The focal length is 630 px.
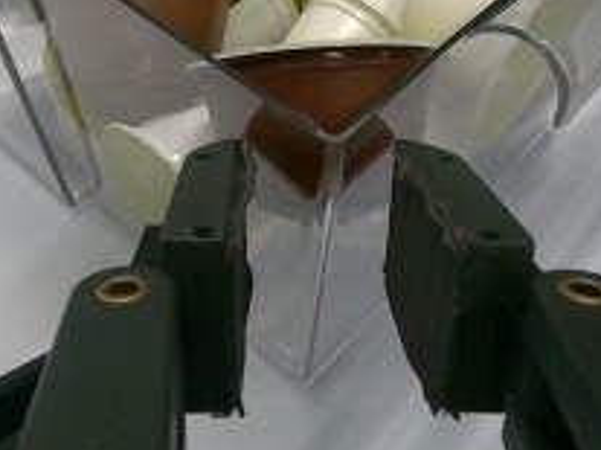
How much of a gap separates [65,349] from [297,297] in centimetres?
7.4

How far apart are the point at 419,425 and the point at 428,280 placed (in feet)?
0.316

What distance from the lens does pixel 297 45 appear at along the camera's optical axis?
0.130 m

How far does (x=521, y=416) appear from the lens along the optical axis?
3.02 inches

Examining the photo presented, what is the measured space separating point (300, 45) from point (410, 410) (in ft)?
0.332

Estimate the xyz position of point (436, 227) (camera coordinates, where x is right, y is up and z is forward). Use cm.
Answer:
(1.8, 0.0, 8.3)

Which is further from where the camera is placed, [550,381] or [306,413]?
[306,413]

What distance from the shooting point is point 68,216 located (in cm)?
20.4

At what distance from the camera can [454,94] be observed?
117mm

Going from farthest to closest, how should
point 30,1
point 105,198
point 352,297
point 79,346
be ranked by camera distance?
point 105,198 → point 352,297 → point 30,1 → point 79,346

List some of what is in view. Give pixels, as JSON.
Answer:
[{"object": "clear box", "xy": [323, 239]}]

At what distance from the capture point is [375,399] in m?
0.173

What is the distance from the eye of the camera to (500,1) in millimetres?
109

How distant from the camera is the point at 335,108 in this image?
12.5 centimetres

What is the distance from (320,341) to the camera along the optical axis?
0.154 m

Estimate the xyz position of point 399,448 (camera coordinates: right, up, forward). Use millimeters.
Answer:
(25, -58, 166)

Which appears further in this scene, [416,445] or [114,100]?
[416,445]

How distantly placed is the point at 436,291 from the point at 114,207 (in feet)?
0.456
